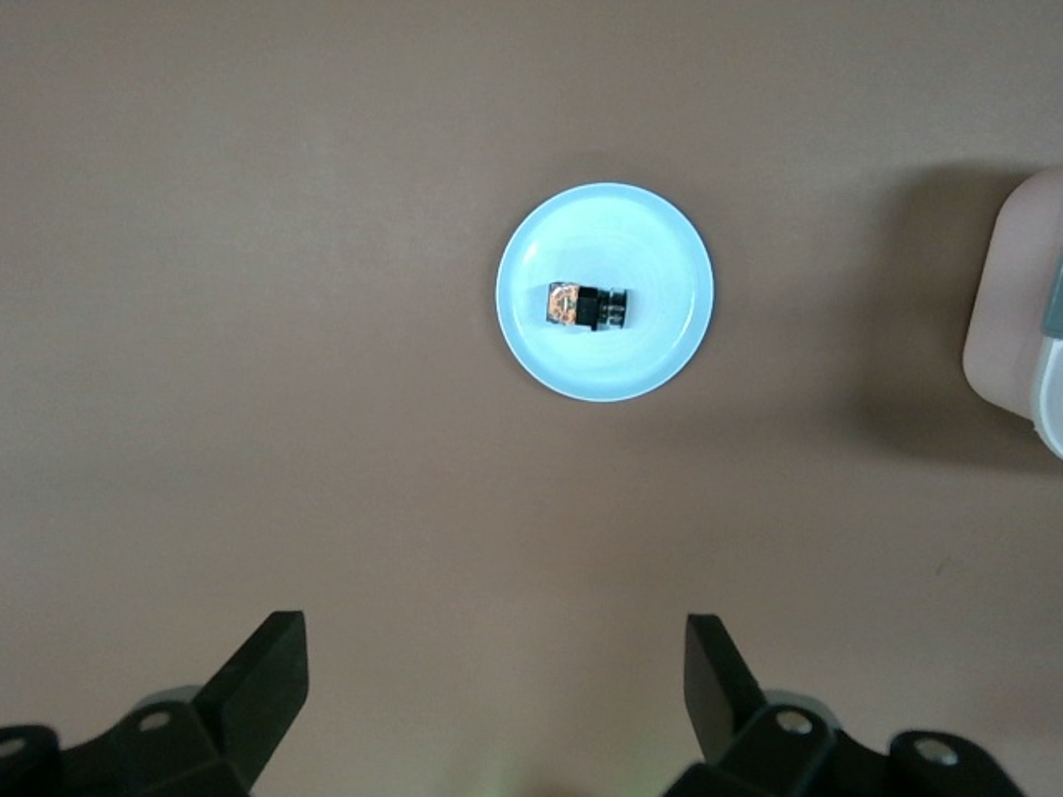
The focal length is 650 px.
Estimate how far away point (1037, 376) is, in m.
0.426
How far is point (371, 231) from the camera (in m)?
0.572
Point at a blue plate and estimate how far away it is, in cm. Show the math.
Position in the image: (603, 233)
Endpoints: (527, 369), (681, 216)
Span in pixels = √((681 - 527)² + (369 - 216)²) = 217 px
Real span ≈ 18.5 cm
Depth = focal length × real span / span in pixels = 650 × 18.5 / 217 = 55.4 cm
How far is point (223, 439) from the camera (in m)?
0.624
